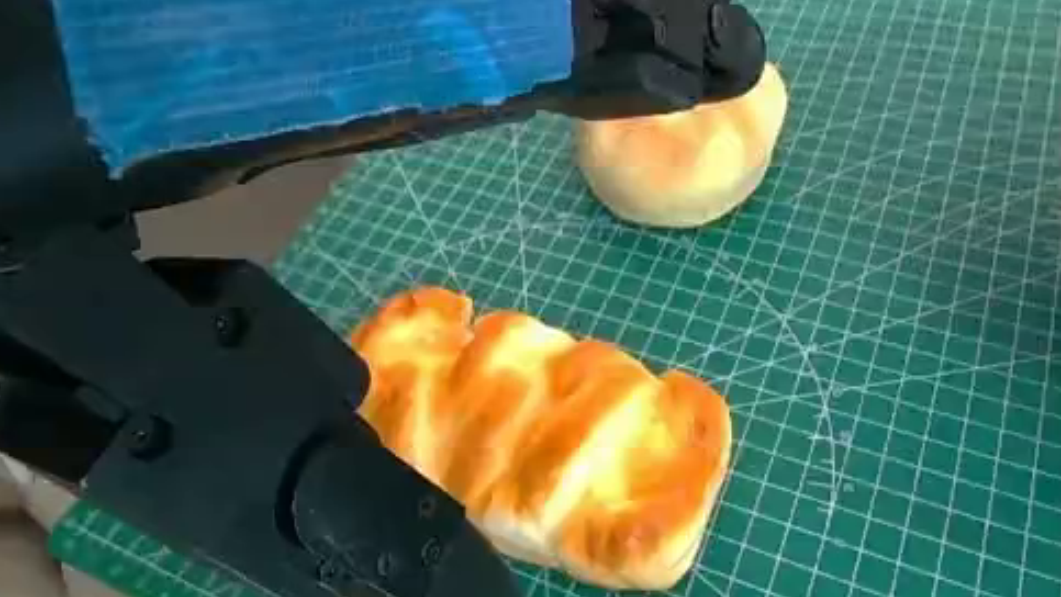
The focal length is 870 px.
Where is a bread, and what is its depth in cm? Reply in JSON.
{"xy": [675, 170], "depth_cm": 28.8}
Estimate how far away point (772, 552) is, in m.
0.231
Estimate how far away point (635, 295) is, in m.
0.294
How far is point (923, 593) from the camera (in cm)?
21.9
